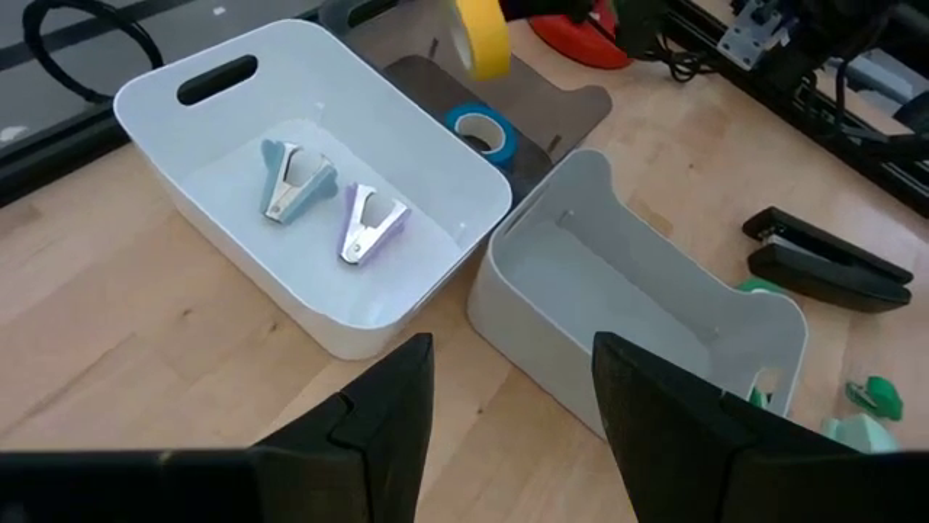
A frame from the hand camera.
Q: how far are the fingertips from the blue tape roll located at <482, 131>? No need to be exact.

31 centimeters

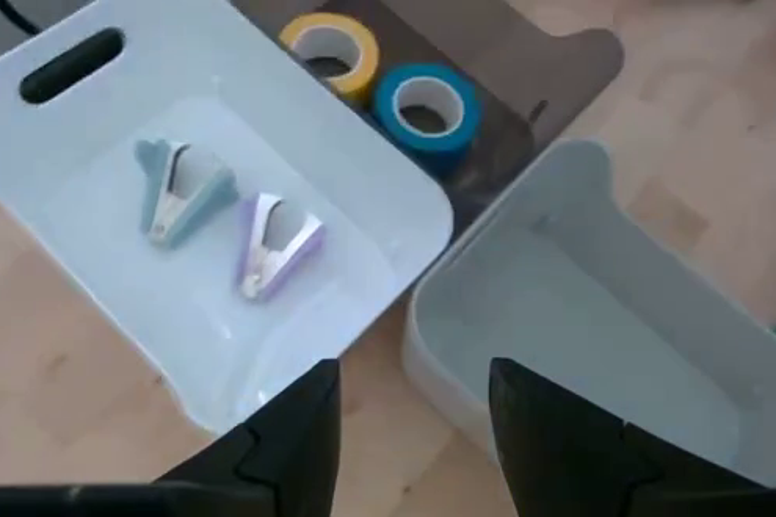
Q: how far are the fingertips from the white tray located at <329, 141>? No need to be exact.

18 centimeters

